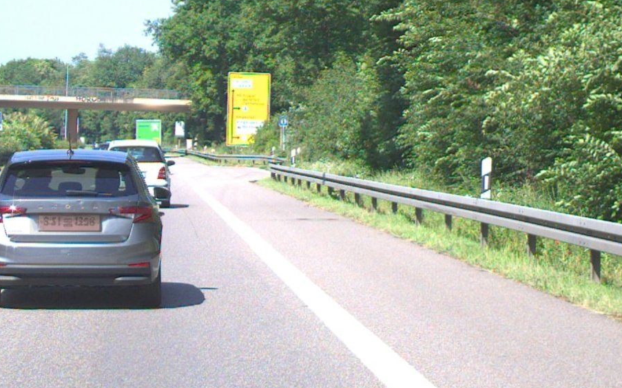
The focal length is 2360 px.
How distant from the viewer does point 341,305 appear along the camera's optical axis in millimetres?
21710

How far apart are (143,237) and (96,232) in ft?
1.37

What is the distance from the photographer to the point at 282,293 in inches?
920

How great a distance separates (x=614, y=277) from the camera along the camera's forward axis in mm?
24471

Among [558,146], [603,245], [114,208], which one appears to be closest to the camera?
[114,208]

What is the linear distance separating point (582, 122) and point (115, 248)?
49.2ft

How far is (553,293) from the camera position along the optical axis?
931 inches

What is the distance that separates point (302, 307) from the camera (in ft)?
70.1

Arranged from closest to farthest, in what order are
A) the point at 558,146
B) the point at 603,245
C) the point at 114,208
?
1. the point at 114,208
2. the point at 603,245
3. the point at 558,146

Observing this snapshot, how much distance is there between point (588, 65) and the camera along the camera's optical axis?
28.0 metres

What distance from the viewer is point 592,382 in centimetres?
1486

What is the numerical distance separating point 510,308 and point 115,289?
146 inches

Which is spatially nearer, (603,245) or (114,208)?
(114,208)

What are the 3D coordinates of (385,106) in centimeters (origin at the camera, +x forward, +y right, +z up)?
(6862, 215, 252)

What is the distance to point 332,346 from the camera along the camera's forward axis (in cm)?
1763

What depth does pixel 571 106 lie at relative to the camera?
3012cm

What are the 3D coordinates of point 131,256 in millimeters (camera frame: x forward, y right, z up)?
(20012, -1525, -533)

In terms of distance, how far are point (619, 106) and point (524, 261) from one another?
3.17 m

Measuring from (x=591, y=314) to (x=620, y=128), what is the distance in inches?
325

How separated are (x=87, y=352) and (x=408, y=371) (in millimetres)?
2512

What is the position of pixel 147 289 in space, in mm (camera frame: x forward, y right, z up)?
(20146, -1396, -810)
